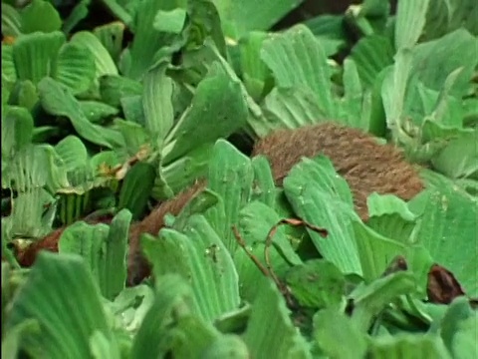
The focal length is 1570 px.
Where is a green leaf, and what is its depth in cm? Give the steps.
Position in the image: (328, 216)
Opposite edges: (303, 159), (353, 272)
Apparent span = sqrt((353 - 303)^2 + (272 - 159)^2) = 124 px
Actual span: about 12.8 cm
Depth = focal length * actual span / apparent span = 1570 * 12.8 / 124 = 162.1 cm
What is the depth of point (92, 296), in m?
1.321
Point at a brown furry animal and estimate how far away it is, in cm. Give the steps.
Position in the image: (282, 159)
Opposite edges: (37, 245), (395, 150)
Apparent span = sqrt((395 - 37)^2 + (245 - 150)^2) = 370 px
Actual span: about 41.5 cm
Depth = focal length * actual span / apparent span = 1570 * 41.5 / 370 = 176.1 cm
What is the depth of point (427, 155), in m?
1.858
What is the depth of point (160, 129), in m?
1.857
